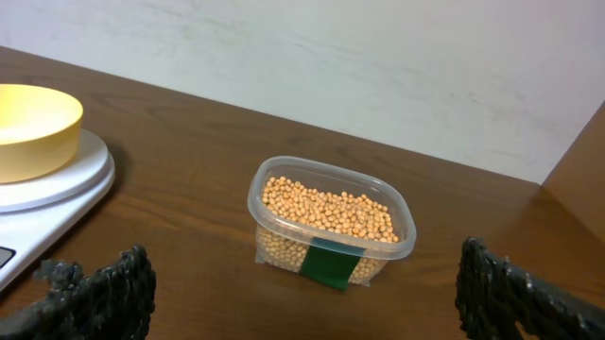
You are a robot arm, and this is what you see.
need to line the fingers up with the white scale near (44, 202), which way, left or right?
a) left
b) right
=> a)
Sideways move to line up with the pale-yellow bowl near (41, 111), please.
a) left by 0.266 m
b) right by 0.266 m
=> a)
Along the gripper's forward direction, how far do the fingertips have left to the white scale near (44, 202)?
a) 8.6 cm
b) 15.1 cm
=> b)
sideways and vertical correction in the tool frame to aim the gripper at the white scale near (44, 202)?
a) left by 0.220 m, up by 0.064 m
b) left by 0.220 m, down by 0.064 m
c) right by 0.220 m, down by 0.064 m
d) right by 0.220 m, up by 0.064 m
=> b)
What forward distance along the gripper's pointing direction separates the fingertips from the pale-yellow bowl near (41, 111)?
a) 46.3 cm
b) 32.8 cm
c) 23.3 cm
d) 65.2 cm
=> c)
